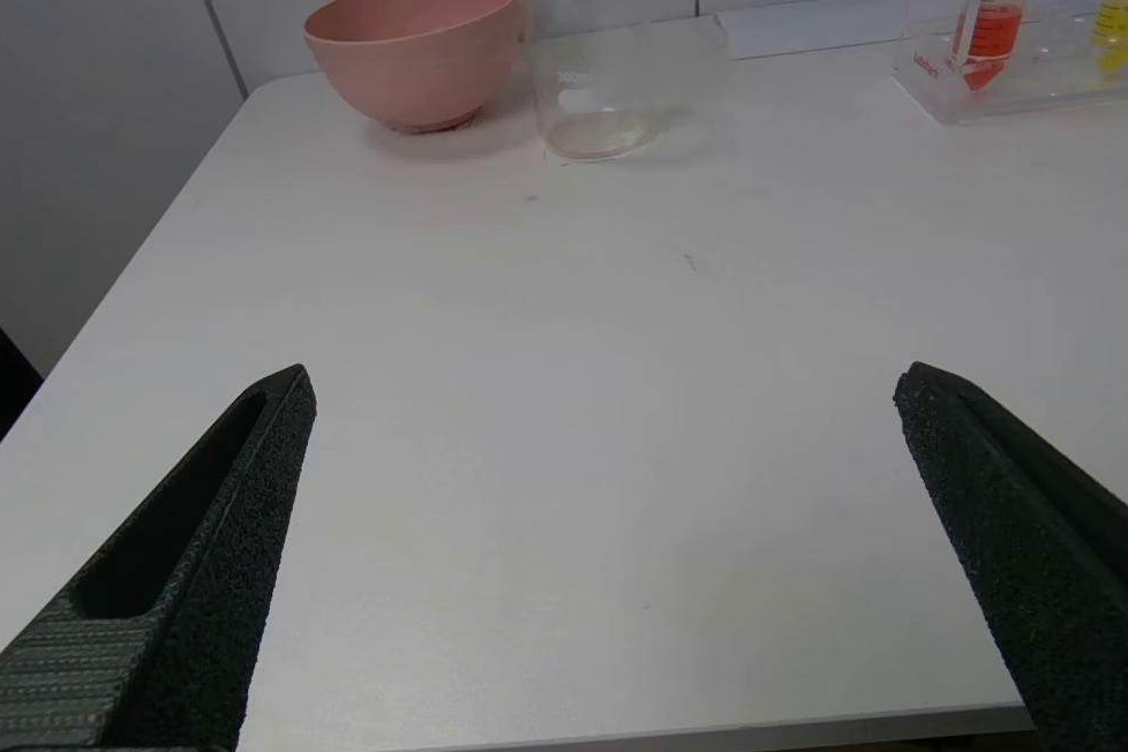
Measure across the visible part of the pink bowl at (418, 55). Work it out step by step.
Actual span: about 12.2 cm
Edge pixels: (321, 66), (511, 66)
Span in pixels = 511 - 321 = 190 px
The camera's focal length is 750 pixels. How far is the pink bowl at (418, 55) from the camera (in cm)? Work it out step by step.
Depth = focal length * actual span / span in pixels = 750 * 12.2 / 190 = 48.2 cm
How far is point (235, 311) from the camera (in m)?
0.385
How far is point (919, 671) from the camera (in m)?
0.212
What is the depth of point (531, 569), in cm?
25.4
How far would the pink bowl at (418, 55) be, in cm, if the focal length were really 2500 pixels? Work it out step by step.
Depth = focal length * actual span / span in pixels = 2500 * 12.2 / 190 = 160.5 cm
